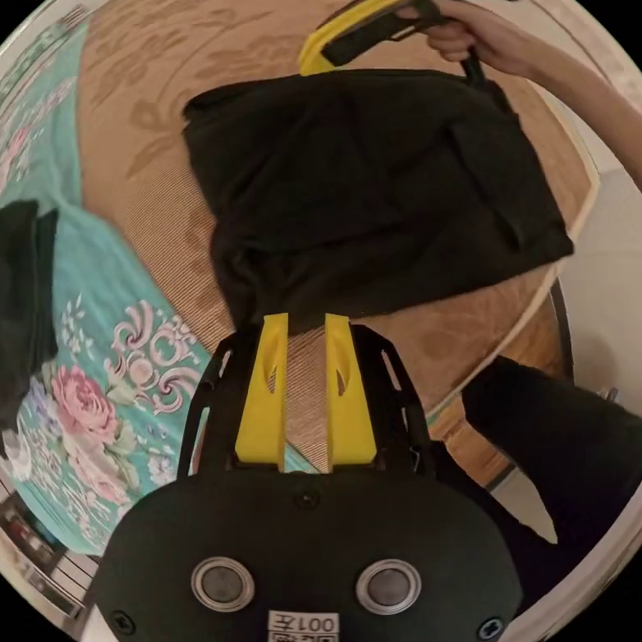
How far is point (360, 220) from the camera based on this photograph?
0.885 feet

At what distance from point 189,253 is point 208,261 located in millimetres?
30

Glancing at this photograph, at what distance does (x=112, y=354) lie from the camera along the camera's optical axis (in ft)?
0.825

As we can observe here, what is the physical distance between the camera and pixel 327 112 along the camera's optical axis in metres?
0.248

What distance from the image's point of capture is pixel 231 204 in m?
0.247

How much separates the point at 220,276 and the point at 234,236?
51mm

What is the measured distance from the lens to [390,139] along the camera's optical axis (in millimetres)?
263

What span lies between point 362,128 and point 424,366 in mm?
342

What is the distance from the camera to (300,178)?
0.256 m

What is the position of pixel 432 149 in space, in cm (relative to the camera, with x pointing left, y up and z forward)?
(-17.1, 25.9, 27.2)

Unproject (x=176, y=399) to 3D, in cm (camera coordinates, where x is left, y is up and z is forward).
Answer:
(19.2, -10.5, 26.5)

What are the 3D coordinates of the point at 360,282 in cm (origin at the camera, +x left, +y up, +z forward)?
(-4.8, 4.6, 27.4)

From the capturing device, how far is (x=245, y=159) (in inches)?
9.56

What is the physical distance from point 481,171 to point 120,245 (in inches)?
22.27

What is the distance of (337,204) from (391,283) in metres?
0.119

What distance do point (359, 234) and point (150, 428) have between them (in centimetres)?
40.4

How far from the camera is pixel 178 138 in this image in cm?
23.8

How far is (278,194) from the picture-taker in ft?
0.835
